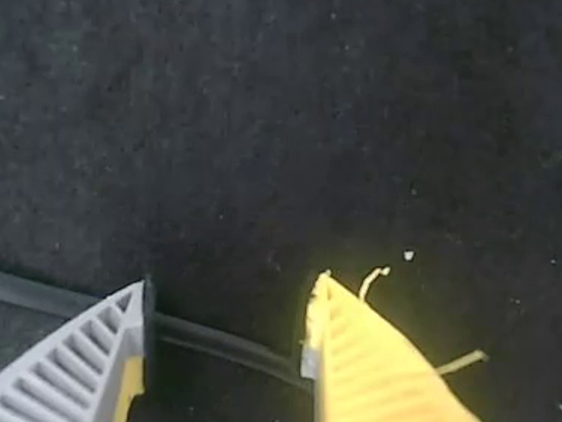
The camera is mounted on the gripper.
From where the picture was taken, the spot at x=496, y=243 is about 13 centimeters away.
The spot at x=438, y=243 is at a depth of 13 centimeters.
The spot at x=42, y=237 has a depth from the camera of 12 centimeters.
